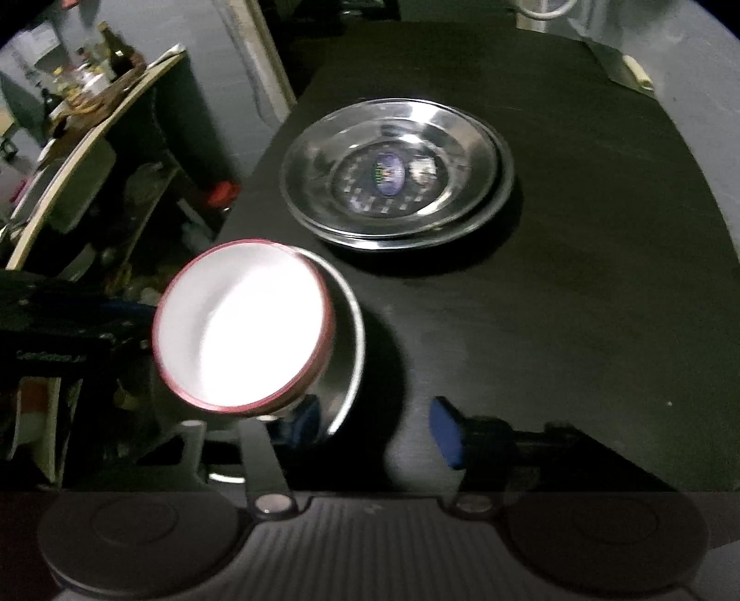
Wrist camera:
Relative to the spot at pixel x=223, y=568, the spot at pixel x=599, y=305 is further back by 0.162 m.
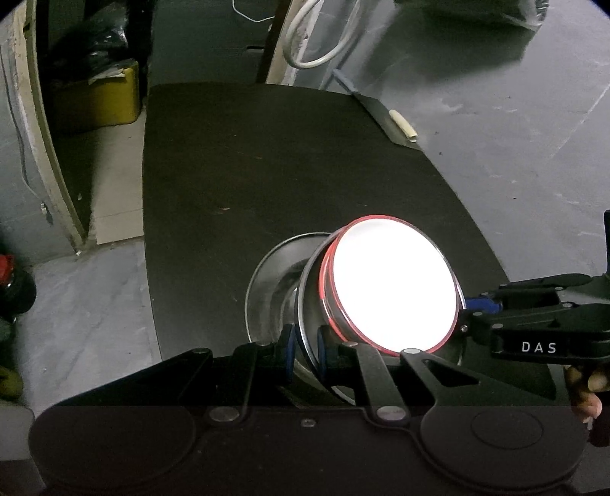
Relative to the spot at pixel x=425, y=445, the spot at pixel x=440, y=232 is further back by 0.333 m.
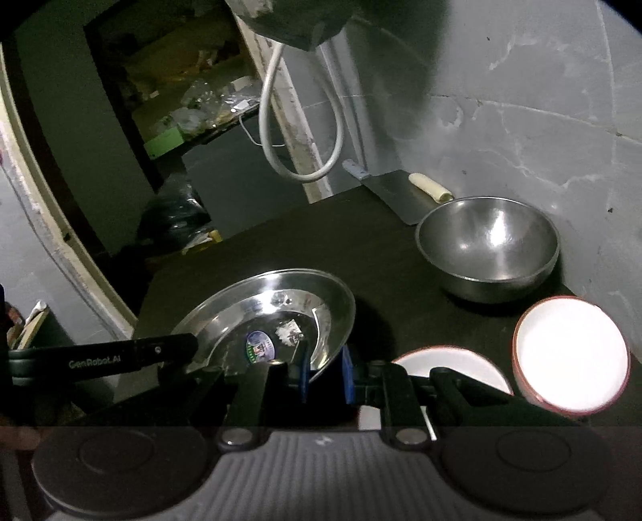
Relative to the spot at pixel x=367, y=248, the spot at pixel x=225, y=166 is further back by 0.648 m.
